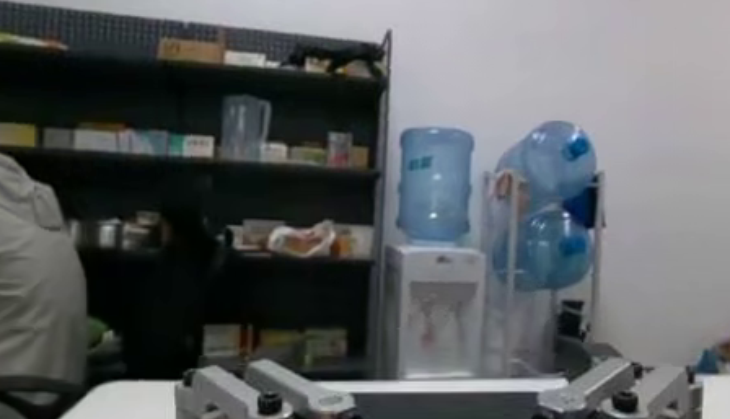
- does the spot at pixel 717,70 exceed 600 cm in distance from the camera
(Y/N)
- N
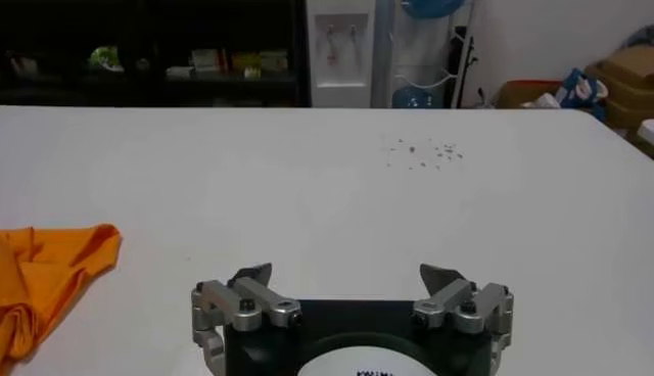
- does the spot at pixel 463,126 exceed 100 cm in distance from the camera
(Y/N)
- N
